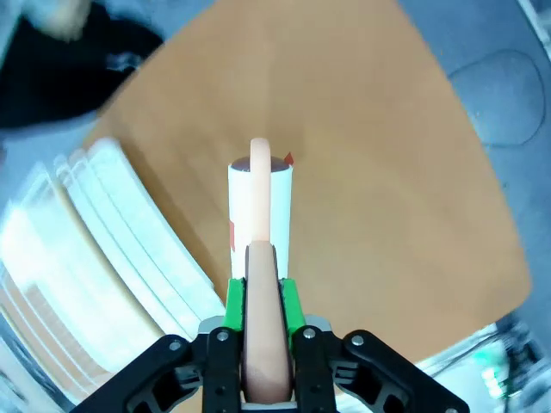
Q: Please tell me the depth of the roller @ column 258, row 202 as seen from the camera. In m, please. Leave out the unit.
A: 0.170
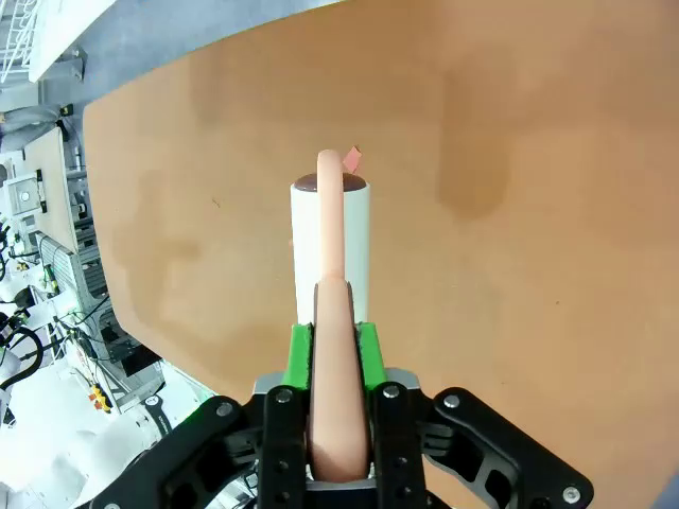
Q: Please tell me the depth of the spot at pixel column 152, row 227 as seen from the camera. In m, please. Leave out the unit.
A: 0.660
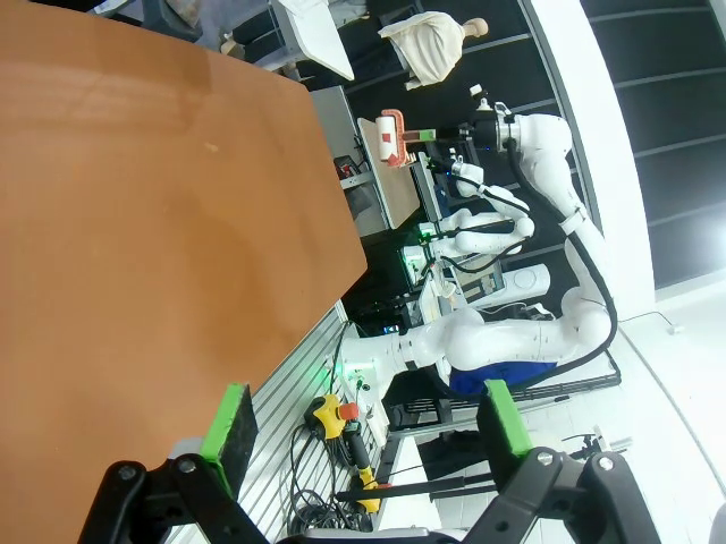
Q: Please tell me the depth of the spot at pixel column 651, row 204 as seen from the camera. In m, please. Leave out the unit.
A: 2.867
